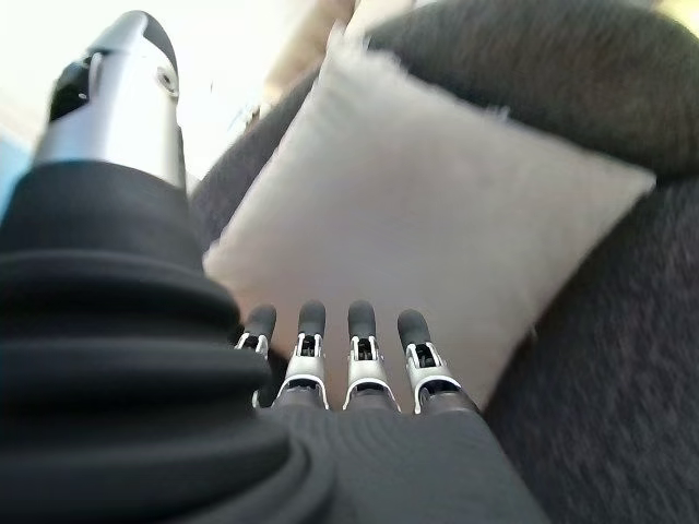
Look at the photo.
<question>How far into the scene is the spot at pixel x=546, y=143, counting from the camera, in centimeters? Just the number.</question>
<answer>34.9</answer>
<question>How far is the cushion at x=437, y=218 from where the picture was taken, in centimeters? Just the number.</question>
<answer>34.4</answer>
